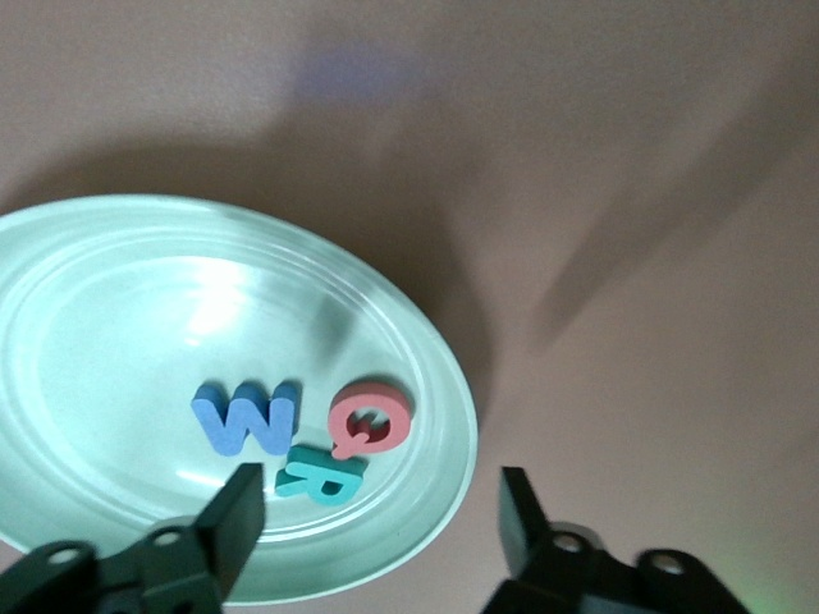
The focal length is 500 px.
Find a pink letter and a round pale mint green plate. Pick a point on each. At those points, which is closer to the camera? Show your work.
Pink letter: pixel (353, 435), depth: about 19.8 cm
Round pale mint green plate: pixel (137, 299), depth: about 16.9 cm
Compare the depths: 16.9 < 19.8
Closer to the camera: round pale mint green plate
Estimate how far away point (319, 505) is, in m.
0.230
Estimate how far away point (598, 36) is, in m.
0.136
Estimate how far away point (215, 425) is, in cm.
19.1
